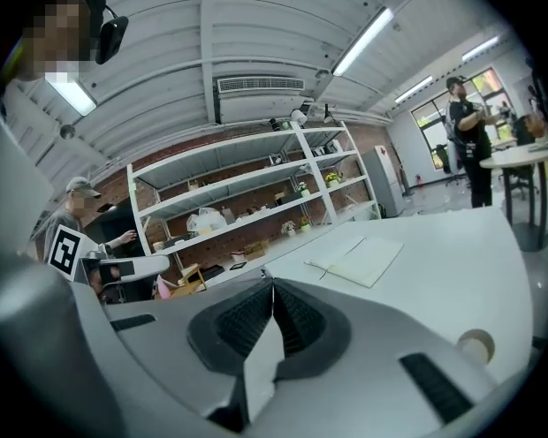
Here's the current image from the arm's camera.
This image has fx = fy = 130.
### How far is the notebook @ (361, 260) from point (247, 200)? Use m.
1.7 metres

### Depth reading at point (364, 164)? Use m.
2.4 metres

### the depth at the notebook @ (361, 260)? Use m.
0.4 metres

